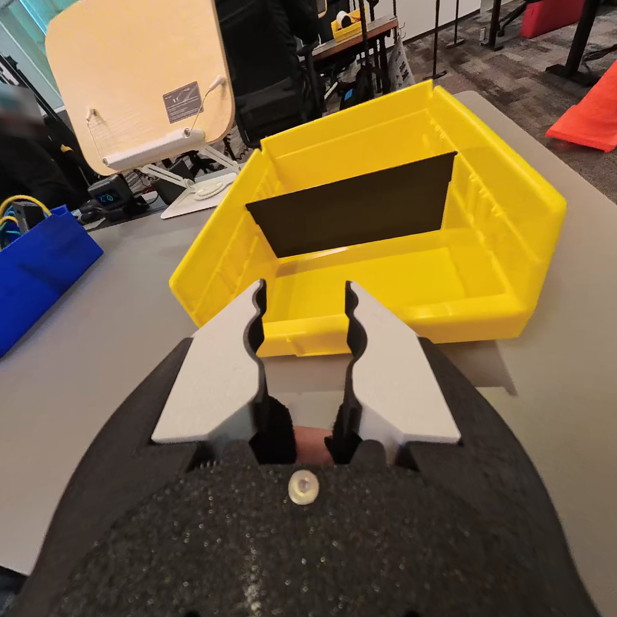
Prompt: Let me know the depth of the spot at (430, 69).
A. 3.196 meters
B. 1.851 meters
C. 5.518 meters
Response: A. 3.196 meters

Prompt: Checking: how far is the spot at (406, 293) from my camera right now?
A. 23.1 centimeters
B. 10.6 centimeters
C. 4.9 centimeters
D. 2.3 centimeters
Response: A. 23.1 centimeters

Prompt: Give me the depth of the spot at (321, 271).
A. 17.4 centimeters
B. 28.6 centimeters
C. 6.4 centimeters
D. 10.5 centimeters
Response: B. 28.6 centimeters

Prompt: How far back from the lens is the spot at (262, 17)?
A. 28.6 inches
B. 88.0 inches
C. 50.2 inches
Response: C. 50.2 inches

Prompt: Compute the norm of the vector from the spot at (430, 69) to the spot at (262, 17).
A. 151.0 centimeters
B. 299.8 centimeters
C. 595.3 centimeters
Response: B. 299.8 centimeters

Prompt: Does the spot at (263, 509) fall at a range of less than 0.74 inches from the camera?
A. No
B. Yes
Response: A. No

